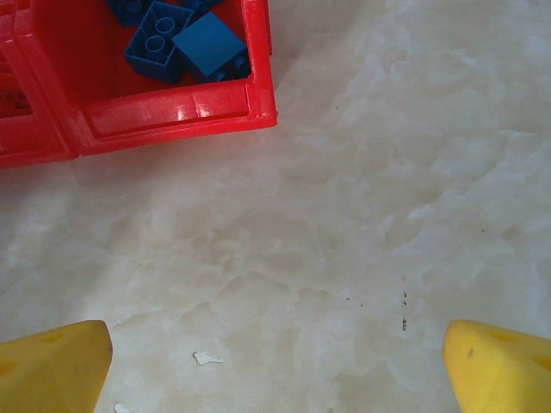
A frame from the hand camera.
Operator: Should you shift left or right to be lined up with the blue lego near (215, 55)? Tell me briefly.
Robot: Left, that's it.
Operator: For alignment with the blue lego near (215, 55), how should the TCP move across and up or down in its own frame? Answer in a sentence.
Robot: It's 3.6 centimetres to the left and 6.8 centimetres up in the gripper's frame.
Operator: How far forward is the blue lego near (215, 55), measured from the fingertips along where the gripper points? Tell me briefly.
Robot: 15.7 centimetres along the approach axis.
